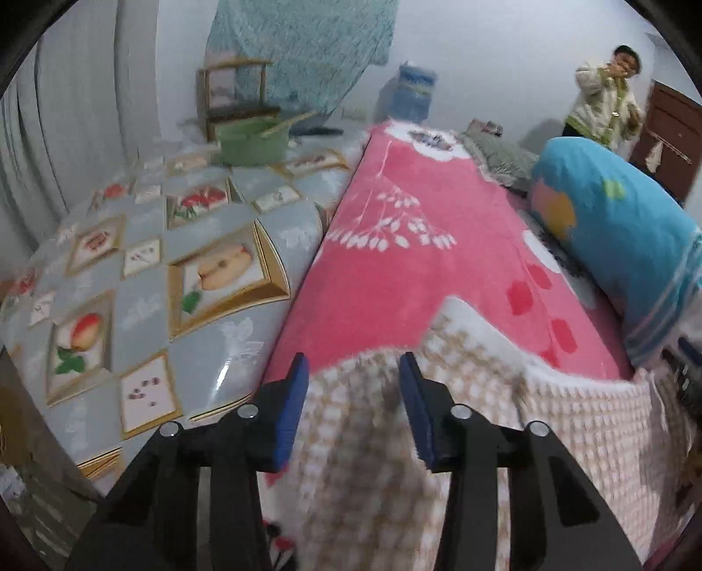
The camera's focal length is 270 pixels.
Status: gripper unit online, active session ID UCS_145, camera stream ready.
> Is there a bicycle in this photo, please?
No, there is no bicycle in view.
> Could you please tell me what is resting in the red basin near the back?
The basin is green, not red.
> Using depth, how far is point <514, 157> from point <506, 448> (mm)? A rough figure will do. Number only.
697
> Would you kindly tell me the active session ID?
The active session ID is UCS_145.
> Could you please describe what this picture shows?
A two-jawed gripper is over a beige and white checked cloth, with pink patterned fabric, a fruit-patterned covering and a person standing in the background.
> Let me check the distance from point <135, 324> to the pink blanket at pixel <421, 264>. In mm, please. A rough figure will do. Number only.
302
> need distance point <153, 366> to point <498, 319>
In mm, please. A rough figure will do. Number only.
324
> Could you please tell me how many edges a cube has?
Twelve edges
